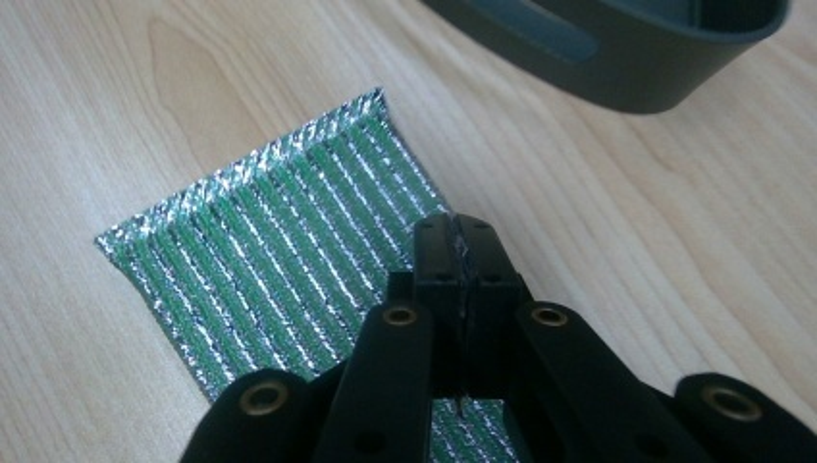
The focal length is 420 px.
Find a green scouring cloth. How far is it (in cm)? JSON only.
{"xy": [259, 257], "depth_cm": 11.2}
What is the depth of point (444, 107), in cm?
14.9
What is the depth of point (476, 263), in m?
0.085
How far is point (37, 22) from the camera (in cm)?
13.7
